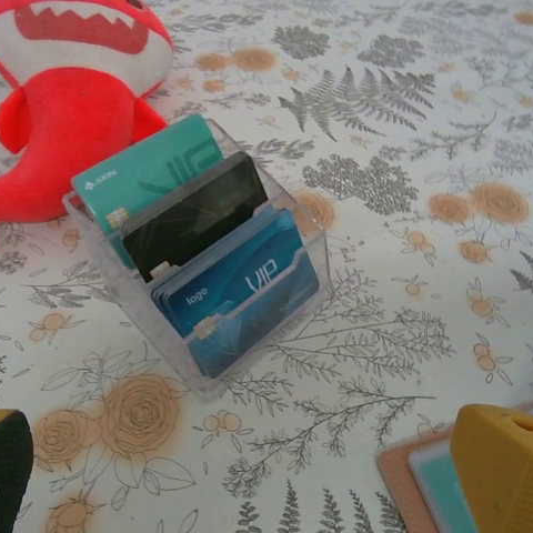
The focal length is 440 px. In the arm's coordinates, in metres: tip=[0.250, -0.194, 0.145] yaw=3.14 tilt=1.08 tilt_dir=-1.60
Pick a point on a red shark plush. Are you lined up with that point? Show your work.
Red shark plush: pixel (81, 63)
Where the gripper would land if lowered straight down: (227, 514)
Offset right in the image ≈ -0.096 m
Offset up in the image ≈ 0.244 m
Image right, in the arm's axes = (cos(yaw), sin(yaw)) = (cos(3.14), sin(3.14)) = (-1.000, 0.002)
Image up, in the arm's axes = (-sin(yaw), cos(yaw)) = (-0.002, -1.000)
Move = offset right * image right + offset up * image up = -0.096 * (-1.000, 0.002) + 0.244 * (-0.002, -1.000) = (0.096, -0.244) m
Target = tip + move = (0.250, -0.194) + (0.096, -0.244) = (0.346, -0.438) m
Length of the move = sqrt(0.096^2 + (-0.244)^2) = 0.262 m
Lined up (within 0.02 m)? 0.262 >= 0.02, so no
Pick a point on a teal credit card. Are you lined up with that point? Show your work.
Teal credit card: pixel (120, 185)
Where the gripper would land if lowered straight down: (227, 514)
Offset right in the image ≈ -0.059 m
Offset up in the image ≈ 0.148 m
Image right, in the arm's axes = (cos(yaw), sin(yaw)) = (cos(3.14), sin(3.14)) = (-1.000, 0.002)
Image up, in the arm's axes = (-sin(yaw), cos(yaw)) = (-0.002, -1.000)
Move = offset right * image right + offset up * image up = -0.059 * (-1.000, 0.002) + 0.148 * (-0.002, -1.000) = (0.059, -0.148) m
Target = tip + move = (0.250, -0.194) + (0.059, -0.148) = (0.309, -0.342) m
Length of the move = sqrt(0.059^2 + (-0.148)^2) = 0.159 m
Lined up (within 0.02 m)? 0.159 >= 0.02, so no
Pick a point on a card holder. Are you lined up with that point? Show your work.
Card holder: pixel (233, 333)
Where the gripper would land if lowered straight down: (227, 514)
Offset right in the image ≈ 0.002 m
Offset up in the image ≈ 0.082 m
Image right, in the arm's axes = (cos(yaw), sin(yaw)) = (cos(3.14), sin(3.14)) = (-1.000, 0.002)
Image up, in the arm's axes = (-sin(yaw), cos(yaw)) = (-0.002, -1.000)
Move = offset right * image right + offset up * image up = 0.002 * (-1.000, 0.002) + 0.082 * (-0.002, -1.000) = (-0.002, -0.082) m
Target = tip + move = (0.250, -0.194) + (-0.002, -0.082) = (0.248, -0.276) m
Length of the move = sqrt((-0.002)^2 + (-0.082)^2) = 0.082 m
Lined up (within 0.02 m)? 0.082 >= 0.02, so no
